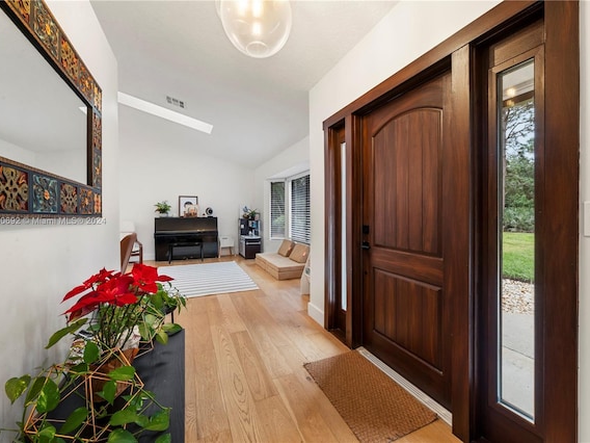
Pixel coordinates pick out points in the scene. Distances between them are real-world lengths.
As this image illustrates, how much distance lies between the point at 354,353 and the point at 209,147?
5.69 meters

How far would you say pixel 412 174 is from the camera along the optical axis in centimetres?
171

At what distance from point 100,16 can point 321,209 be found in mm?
2498

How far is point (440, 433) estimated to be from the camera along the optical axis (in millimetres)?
1341

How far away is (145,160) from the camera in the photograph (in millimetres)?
6683

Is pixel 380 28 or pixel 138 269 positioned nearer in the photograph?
pixel 138 269

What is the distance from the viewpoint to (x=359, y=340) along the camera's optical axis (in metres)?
2.21

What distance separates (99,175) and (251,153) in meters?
4.53

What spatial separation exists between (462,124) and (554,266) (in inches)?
29.8

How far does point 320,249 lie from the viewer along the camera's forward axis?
2743 mm

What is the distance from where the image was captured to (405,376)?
1758mm

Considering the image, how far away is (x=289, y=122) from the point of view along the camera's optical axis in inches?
152

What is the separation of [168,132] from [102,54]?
180 inches

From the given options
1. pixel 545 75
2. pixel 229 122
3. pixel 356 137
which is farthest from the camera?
pixel 229 122

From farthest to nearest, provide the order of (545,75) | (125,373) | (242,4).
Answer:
(242,4) → (545,75) → (125,373)

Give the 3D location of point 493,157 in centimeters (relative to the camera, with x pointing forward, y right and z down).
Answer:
(125, 98, -31)

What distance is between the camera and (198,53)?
259 centimetres

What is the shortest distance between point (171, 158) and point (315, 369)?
21.5 feet

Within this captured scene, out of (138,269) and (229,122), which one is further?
(229,122)

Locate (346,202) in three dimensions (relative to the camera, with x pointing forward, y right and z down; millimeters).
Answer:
(2284, 456, -166)

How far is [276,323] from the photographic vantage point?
8.94 ft

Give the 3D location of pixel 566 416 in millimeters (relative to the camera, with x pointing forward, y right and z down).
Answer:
(912, 985, 705)

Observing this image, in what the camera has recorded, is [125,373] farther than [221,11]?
No
